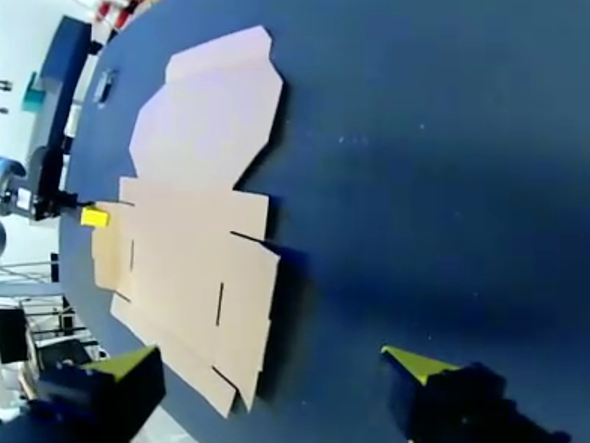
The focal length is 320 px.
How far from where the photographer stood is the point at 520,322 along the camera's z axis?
0.147 meters

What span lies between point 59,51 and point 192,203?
1347mm

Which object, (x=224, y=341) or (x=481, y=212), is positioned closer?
(x=481, y=212)

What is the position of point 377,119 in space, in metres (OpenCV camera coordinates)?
(0.061, -0.074, 0.215)

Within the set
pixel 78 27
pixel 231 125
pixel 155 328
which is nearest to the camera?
pixel 231 125

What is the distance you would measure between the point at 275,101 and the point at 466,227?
19.0 cm

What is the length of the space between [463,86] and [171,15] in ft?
1.608

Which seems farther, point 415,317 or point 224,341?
point 224,341

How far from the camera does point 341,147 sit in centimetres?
23.1

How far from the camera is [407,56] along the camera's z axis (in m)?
0.204

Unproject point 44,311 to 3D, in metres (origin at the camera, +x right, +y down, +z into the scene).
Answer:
(-1.926, 0.691, 1.789)

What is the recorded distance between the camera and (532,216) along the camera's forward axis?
0.150 metres

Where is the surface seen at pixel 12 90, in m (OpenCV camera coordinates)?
(-2.607, -1.288, 1.863)

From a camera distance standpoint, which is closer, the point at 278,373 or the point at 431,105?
the point at 431,105

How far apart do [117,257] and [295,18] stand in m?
0.403

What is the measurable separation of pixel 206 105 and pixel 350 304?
0.260m

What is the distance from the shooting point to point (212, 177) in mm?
308

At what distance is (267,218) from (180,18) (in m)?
0.394

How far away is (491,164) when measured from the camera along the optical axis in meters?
0.168

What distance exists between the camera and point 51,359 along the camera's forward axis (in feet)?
5.771

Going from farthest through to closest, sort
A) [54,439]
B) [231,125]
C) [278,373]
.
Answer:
[231,125], [278,373], [54,439]

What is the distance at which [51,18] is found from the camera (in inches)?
77.60

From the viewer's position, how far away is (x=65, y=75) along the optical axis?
1002 mm
